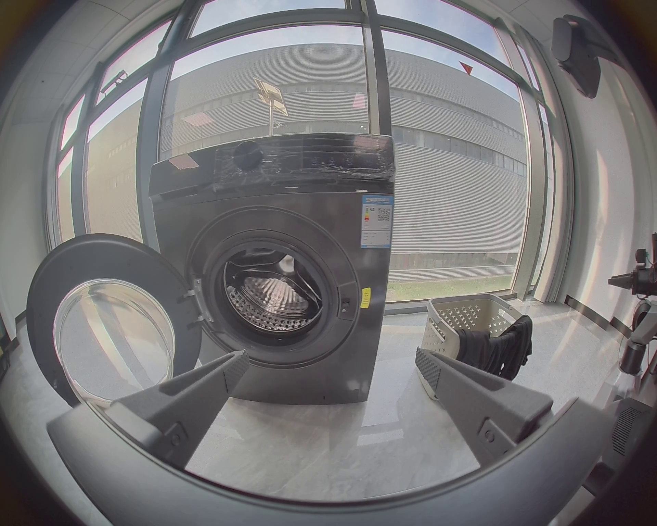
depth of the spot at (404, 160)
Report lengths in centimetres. 89.9cm
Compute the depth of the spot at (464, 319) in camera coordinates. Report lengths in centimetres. 65.6cm
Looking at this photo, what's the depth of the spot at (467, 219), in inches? 39.9in
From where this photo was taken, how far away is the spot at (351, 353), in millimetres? 465mm
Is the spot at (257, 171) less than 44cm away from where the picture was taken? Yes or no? yes
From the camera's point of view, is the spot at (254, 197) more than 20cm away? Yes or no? yes
